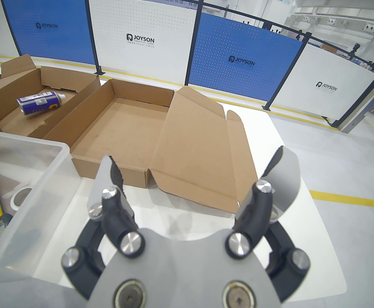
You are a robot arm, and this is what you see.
As far as I can tell, the can at pixel [39, 103] is 330 mm from the camera.
The actual distance between the can at pixel [39, 103] and the surface at [334, 65] is close to 3098 mm.
The surface at [169, 77] appears at a camera distance of 2258 mm.
Relative to the camera, the surface at [308, 20] sits at a depth of 2033 mm.
Along the camera's viewing axis, the surface at [128, 139] is 376 mm out.
